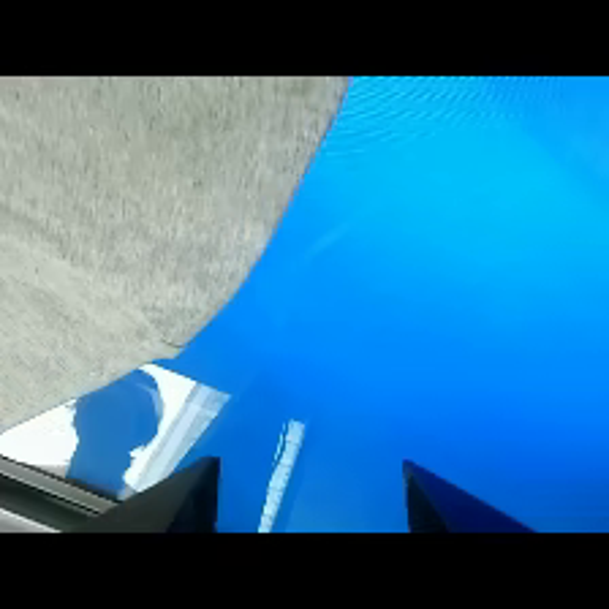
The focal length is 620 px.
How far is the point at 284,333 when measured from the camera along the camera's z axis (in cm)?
26.6

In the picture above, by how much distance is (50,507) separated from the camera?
378 millimetres

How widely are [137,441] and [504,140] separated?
0.743ft

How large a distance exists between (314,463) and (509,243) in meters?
0.15

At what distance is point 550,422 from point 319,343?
10.4cm

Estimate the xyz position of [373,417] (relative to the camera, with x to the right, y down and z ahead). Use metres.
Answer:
(0.050, 0.036, 0.285)

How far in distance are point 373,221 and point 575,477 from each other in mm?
153

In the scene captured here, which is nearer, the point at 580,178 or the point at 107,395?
the point at 580,178

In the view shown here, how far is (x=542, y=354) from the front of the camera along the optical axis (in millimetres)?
246

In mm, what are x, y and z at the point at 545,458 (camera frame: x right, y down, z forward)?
(125, 53, 278)

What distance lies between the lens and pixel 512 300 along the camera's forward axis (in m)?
0.23

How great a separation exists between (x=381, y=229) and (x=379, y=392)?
79 mm

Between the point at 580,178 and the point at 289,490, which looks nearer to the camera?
the point at 580,178

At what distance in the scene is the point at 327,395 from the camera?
0.28 meters

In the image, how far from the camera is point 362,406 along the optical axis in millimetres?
282

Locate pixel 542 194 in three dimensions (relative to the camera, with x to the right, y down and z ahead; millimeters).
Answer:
(93, -48, 209)

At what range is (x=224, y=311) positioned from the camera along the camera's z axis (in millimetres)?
266

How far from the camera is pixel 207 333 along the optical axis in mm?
275

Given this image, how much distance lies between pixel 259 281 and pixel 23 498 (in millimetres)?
226

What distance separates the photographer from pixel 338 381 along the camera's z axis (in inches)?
10.88

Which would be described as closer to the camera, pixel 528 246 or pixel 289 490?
pixel 528 246
